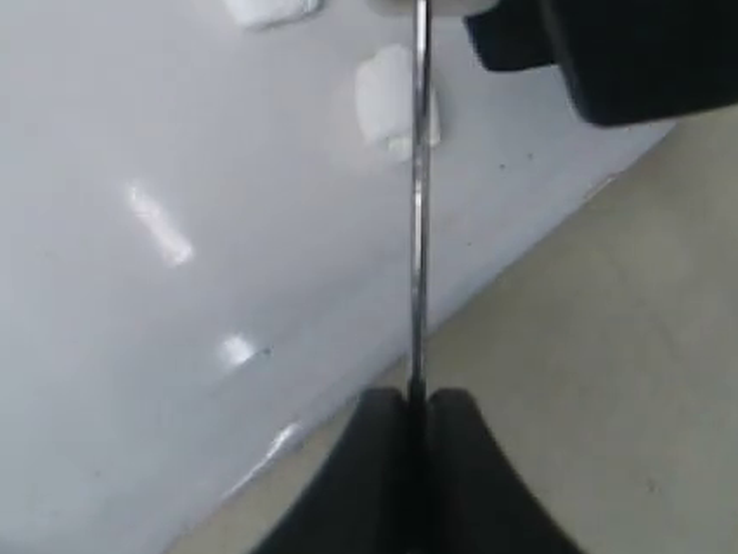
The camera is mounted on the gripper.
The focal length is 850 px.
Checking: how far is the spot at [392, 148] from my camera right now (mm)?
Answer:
230 millimetres
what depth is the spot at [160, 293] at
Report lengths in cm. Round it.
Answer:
19 centimetres
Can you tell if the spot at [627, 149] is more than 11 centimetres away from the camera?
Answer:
yes
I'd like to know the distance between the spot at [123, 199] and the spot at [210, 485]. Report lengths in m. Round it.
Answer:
0.07 metres
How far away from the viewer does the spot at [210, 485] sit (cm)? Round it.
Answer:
19 centimetres
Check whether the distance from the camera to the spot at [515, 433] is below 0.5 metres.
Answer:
yes
